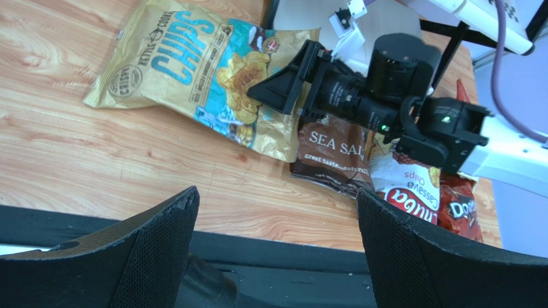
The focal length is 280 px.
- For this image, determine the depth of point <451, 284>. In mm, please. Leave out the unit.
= 67
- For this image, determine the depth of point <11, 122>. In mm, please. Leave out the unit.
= 314
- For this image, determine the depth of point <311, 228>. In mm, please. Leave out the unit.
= 462
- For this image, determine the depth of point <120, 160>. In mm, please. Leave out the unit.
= 355
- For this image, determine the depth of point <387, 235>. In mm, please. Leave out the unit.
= 105
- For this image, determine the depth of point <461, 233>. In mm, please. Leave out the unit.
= 538
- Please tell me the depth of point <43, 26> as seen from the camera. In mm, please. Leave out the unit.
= 353
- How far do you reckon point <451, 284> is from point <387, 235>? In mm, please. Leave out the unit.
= 38
